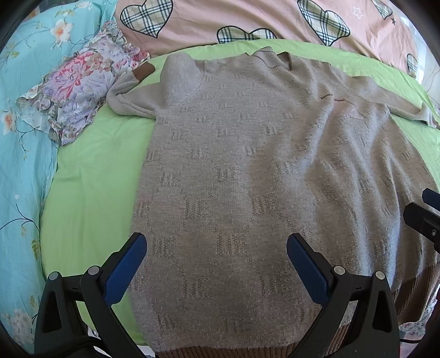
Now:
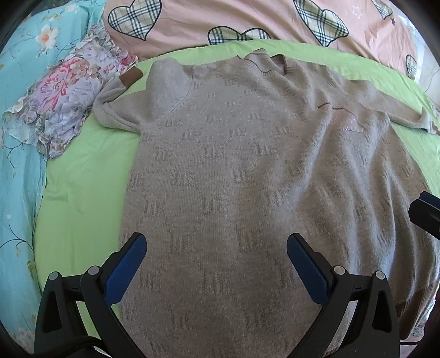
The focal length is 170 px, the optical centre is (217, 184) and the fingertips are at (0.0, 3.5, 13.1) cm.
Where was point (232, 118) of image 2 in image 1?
[242, 105]
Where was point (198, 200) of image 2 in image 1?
[213, 170]
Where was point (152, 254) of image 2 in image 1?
[167, 220]
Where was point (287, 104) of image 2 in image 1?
[292, 95]
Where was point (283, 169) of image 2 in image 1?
[291, 146]
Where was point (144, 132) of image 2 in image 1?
[160, 117]
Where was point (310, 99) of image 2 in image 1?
[313, 91]
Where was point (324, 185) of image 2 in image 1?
[329, 160]
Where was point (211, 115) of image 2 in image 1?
[222, 103]
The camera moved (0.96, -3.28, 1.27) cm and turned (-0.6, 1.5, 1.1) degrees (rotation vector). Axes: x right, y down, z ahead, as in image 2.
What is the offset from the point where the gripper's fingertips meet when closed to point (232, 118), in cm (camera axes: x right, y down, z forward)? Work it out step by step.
In image 1: (242, 105)
Lens distortion: too large to triangulate
Depth by eye ≈ 23.4 cm
Right of the camera ≈ 2.3 cm
Down from the camera ≈ -9.7 cm
Offset = (right, down, depth) − fingertips = (2.3, -9.7, 23.4) − (0.0, 3.5, 13.1) = (2.3, -13.2, 10.3) cm
Would closing now pinch that exact spot? no
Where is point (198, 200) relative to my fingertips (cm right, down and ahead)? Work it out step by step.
In image 1: (213, 170)
Lens distortion: small
Without the rotation = (213, 170) rotated by (0.6, -1.5, -1.1) degrees = (208, 168)
Shift in y = 168 − 200 = -32 px
Pixels from centre = 168 − 184 = -16 px
Depth = (focal length × move down − pixels from centre × move ahead) / shift = (170 × (-3.28) − (-16) × 1.27) / (-32) = (-557.6 − (-20.32)) / (-32) = -537.28 / (-32) = 16.8 cm
Right of the camera = (x − centre x) × depth / focal length = (198 − 217) × 16.8 / 170 = -1.9 cm
Down from the camera = (y − centre y) × depth / focal length = (200 − 184) × 16.8 / 170 = 1.6 cm
Offset = (right, down, depth) − fingertips = (-1.9, 1.6, 16.8) − (0.0, 3.5, 13.1) = (-1.9, -1.9, 3.7) cm
Would closing now pinch that exact spot? no
